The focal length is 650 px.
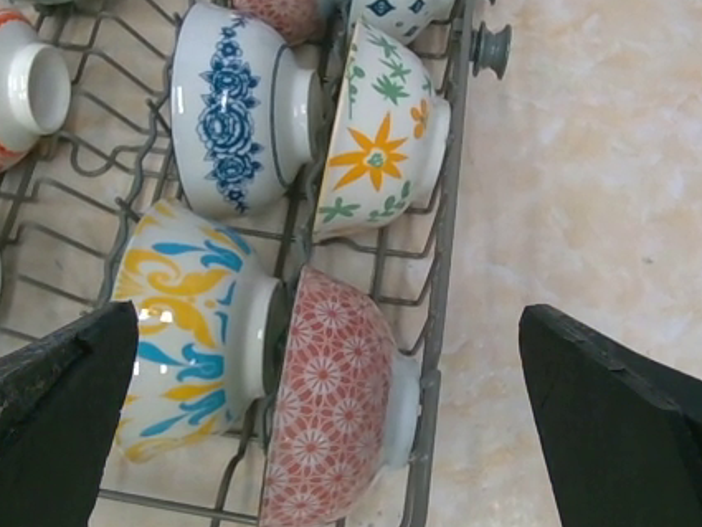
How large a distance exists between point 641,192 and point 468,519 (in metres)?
0.220

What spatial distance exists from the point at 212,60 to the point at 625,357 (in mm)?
239

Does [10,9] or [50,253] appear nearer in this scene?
[10,9]

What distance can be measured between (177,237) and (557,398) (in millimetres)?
177

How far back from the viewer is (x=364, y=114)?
28.1 cm

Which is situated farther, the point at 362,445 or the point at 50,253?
the point at 50,253

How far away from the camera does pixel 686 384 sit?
0.098 m

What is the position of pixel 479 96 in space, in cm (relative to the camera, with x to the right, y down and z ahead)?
(8.5, -11.0, 42.3)

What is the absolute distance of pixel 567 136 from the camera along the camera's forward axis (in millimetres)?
412

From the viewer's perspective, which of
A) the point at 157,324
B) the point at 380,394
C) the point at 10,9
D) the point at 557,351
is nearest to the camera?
the point at 557,351

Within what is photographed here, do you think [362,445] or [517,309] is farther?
[517,309]

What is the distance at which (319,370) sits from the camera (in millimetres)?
250

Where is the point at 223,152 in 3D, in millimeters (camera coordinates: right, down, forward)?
(-58, -50, 292)

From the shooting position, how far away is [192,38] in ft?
0.964

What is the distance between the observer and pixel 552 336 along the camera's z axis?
130 mm

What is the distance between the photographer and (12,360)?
0.108m

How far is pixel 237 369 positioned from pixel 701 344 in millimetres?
263

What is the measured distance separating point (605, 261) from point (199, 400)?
25.2 cm

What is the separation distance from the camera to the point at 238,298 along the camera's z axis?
0.266 meters

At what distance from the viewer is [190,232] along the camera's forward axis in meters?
0.267

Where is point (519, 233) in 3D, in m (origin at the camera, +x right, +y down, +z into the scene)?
(0.101, -0.018, 0.389)

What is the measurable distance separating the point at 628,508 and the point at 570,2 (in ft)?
1.408

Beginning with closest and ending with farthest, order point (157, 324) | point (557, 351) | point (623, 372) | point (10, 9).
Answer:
point (623, 372), point (557, 351), point (157, 324), point (10, 9)
